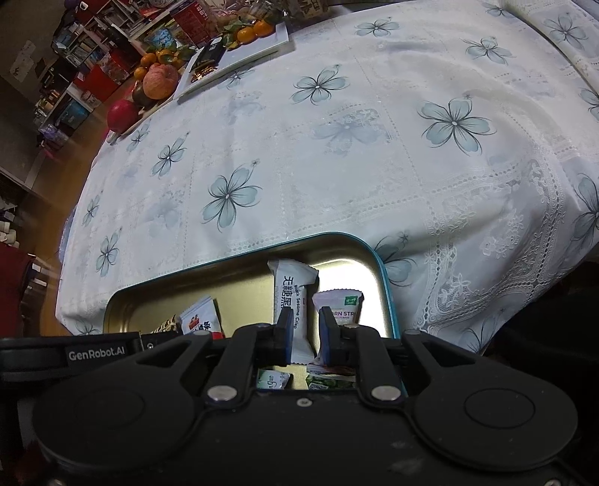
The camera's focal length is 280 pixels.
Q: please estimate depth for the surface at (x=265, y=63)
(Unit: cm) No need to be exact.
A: 40
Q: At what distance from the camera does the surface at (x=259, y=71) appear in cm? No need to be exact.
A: 39
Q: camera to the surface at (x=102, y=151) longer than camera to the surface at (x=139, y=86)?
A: Yes
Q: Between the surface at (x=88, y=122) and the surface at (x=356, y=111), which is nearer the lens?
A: surface at (x=356, y=111)
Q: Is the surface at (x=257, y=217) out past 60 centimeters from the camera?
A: No
